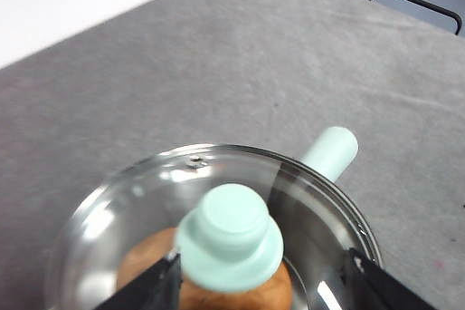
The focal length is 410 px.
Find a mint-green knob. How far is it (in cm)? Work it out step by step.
Location: (229, 238)
Edge pixels: (202, 198), (252, 288)
Span in the image = sqrt((252 - 202)**2 + (288 - 198)**2) = 103 px
Real span ~ 4.4 cm
Depth = focal length * real span / span in the image = 410 * 4.4 / 103 = 17.5 cm
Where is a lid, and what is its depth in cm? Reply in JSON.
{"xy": [146, 199], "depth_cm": 22.1}
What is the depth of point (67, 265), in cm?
19.3
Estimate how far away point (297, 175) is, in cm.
24.5
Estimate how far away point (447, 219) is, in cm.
43.0
